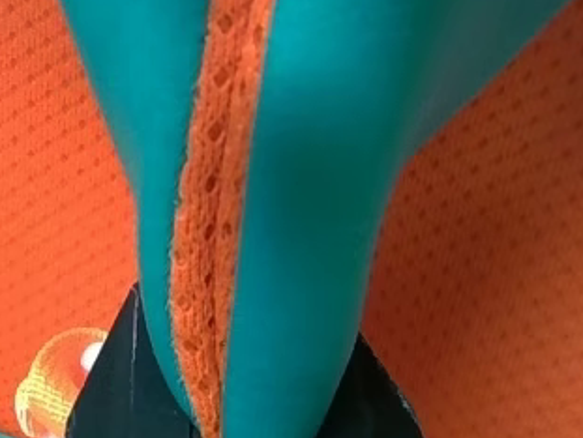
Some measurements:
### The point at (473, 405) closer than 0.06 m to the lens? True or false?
False.

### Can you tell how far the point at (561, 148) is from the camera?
0.111 m.

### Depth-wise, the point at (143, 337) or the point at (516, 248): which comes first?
The point at (143, 337).

